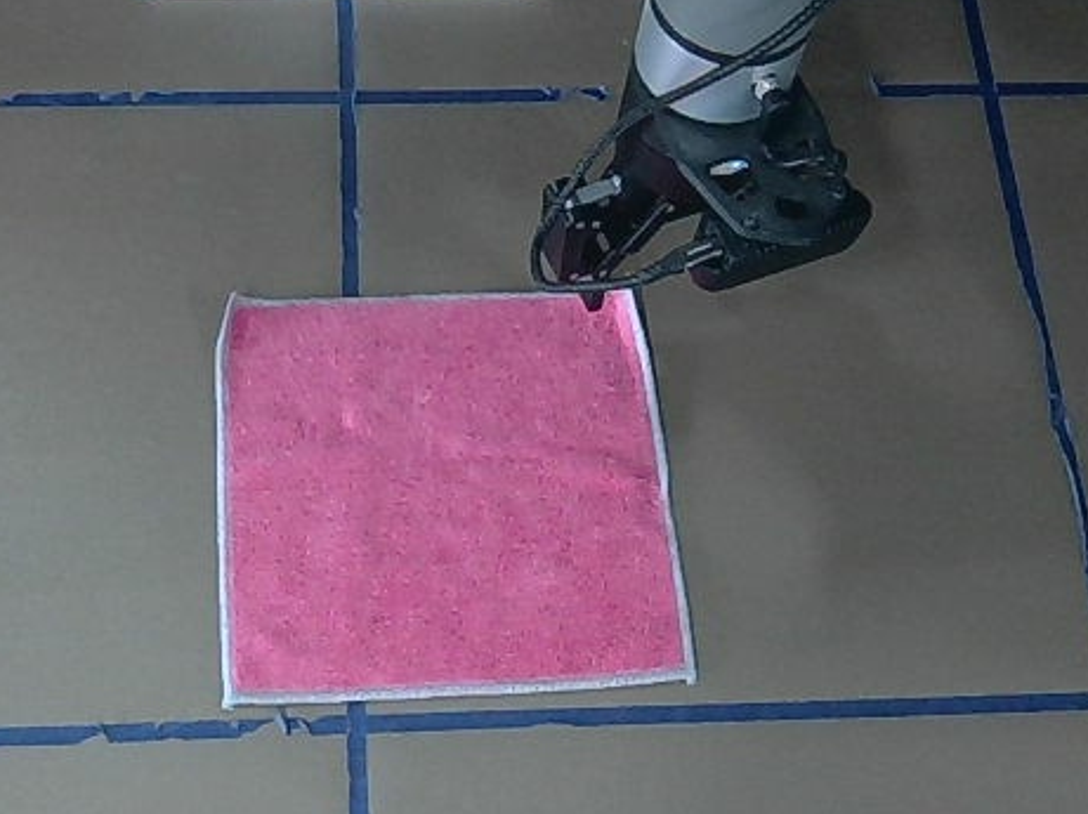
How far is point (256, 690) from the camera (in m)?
0.837
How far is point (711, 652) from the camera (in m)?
0.859
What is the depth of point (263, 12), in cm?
101.9
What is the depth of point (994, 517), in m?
0.896
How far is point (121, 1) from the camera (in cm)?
101.8
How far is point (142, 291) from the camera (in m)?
0.934
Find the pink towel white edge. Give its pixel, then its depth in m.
(423, 496), 0.886 m
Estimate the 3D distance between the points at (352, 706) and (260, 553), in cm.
10.1
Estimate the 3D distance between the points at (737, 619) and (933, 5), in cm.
45.7
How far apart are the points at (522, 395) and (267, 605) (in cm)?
18.7
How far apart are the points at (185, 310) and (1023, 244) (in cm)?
49.7
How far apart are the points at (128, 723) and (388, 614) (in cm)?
14.4
